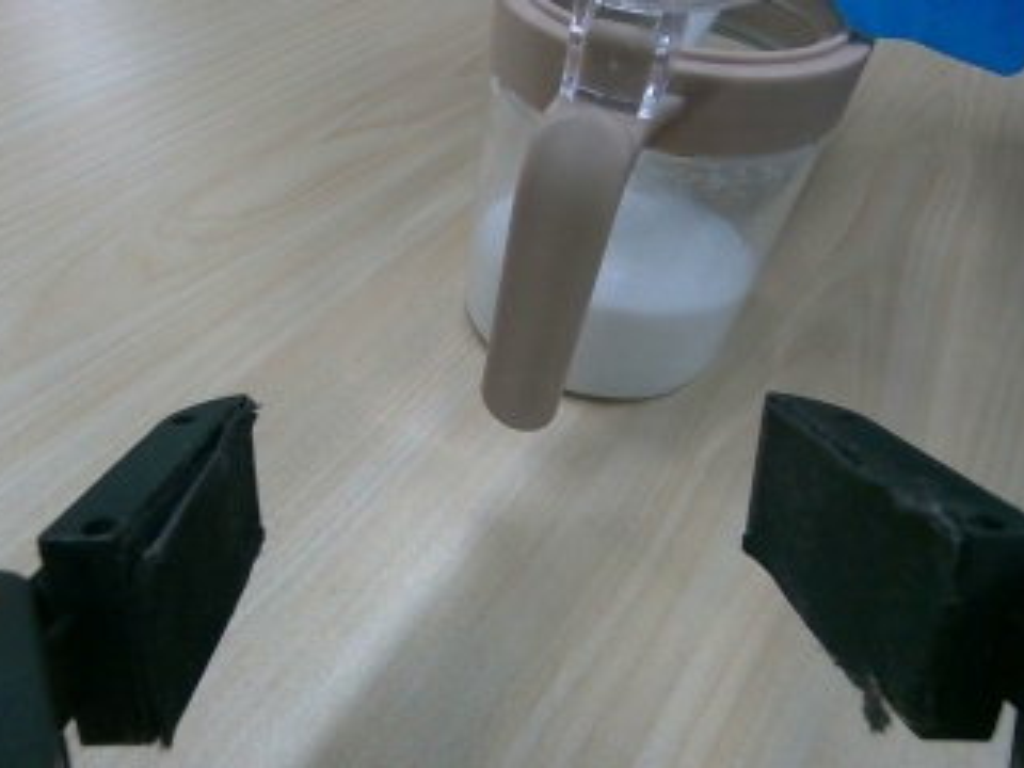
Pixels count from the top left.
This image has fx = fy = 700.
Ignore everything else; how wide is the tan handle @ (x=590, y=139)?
18 millimetres
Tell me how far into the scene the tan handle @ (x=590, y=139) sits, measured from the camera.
114 millimetres
